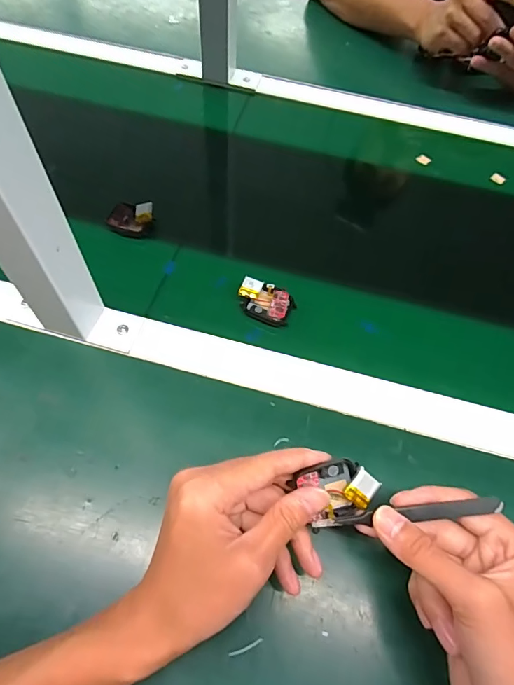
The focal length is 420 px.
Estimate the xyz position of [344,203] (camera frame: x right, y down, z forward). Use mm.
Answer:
(237, -378, 1132)

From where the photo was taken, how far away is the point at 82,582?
0.927ft

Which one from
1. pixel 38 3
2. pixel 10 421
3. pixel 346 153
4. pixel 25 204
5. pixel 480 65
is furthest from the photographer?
pixel 346 153

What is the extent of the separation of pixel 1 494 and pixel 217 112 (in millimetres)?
571

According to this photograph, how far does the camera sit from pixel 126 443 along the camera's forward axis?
32.9 centimetres

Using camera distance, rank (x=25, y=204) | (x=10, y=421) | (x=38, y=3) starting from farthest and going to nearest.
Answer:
(x=38, y=3)
(x=10, y=421)
(x=25, y=204)

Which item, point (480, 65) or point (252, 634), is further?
point (480, 65)

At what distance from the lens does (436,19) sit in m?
0.57

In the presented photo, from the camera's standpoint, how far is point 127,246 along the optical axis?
441 millimetres

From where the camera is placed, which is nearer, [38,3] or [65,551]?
[65,551]

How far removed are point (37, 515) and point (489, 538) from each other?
303mm

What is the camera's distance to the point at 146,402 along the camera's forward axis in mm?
348

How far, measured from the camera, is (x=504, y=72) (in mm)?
579

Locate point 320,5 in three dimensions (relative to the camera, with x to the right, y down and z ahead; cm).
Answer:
(11.1, -59.0, 73.0)

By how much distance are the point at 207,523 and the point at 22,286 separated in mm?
221

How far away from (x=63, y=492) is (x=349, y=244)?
1.05 metres

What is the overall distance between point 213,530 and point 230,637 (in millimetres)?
100

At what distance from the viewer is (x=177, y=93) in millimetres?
599

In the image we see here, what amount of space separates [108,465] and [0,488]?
0.08 metres

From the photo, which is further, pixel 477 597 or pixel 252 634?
pixel 252 634

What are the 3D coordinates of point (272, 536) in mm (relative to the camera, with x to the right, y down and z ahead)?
(9, 112, 241)

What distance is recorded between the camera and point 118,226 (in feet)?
1.44

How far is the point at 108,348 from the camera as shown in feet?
1.22
